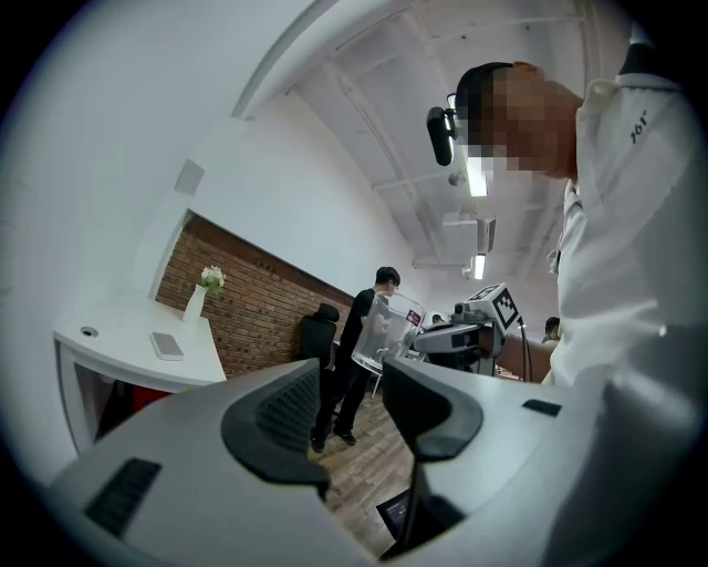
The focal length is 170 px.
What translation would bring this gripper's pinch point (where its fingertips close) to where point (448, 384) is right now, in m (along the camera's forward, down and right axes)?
(-0.054, -0.012, 0.030)

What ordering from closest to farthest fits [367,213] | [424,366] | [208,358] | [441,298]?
[424,366] < [208,358] < [367,213] < [441,298]

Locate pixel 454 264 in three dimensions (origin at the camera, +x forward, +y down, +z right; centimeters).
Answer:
(350.3, -40.5, 233.8)

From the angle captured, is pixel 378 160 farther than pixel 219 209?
Yes

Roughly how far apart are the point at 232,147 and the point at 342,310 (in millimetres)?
2261

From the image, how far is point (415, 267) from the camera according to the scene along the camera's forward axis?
12.941 ft

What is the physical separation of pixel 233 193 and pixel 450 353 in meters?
1.760

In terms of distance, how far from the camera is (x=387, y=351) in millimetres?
190

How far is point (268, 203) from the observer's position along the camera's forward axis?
1.423 metres

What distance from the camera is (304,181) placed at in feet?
5.484

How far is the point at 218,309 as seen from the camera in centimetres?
119.7

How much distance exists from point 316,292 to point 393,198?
2060 mm

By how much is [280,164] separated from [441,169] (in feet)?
6.705

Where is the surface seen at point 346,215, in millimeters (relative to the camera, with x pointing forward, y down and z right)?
(2194, -908, -82)

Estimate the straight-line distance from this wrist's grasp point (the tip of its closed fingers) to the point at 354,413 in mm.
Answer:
1621

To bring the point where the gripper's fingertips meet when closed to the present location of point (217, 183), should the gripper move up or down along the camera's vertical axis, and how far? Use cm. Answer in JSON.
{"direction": "up", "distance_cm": 88.5}

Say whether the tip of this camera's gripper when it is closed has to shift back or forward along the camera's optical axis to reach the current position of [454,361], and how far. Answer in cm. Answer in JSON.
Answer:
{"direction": "forward", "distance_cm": 10.5}

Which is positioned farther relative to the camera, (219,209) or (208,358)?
(219,209)

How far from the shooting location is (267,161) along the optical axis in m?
1.331

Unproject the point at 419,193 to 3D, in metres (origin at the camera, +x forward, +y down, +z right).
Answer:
(2.424, -1.438, 1.088)

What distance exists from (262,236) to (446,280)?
4345 millimetres

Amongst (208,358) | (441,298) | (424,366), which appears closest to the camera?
(424,366)

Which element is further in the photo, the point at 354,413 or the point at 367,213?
the point at 367,213

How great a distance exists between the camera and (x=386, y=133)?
169.4cm

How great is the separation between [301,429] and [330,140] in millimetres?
2648

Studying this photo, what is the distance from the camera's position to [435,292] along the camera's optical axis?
13.856 ft

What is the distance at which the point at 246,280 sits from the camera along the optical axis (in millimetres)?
1362
